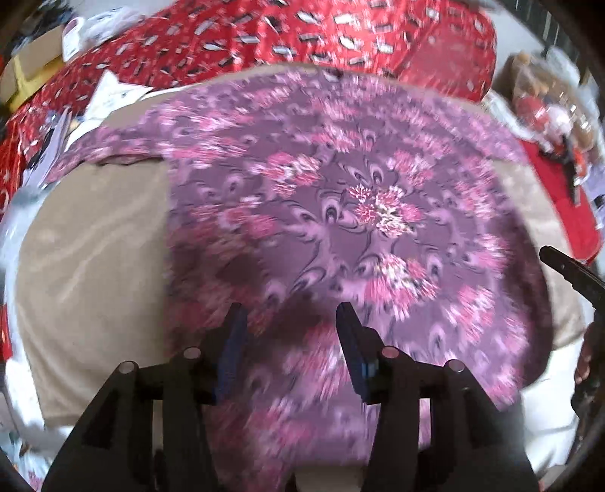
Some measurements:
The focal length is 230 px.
depth to the purple floral garment near 340,227: 19 centimetres
the spot at 162,108 vs the spot at 320,308 closest: the spot at 320,308
the spot at 399,235 depth from viewpoint: 19 centimetres
